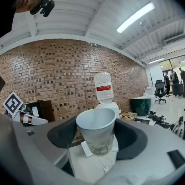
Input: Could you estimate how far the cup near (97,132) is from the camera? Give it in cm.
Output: 6.3 centimetres
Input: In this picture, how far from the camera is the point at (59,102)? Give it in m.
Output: 0.851 metres
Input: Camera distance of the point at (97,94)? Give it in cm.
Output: 73.6 centimetres
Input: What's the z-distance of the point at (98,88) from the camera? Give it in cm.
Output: 70.6 centimetres
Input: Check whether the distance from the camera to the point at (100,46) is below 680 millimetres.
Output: no
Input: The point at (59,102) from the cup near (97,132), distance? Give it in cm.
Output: 97.7 centimetres
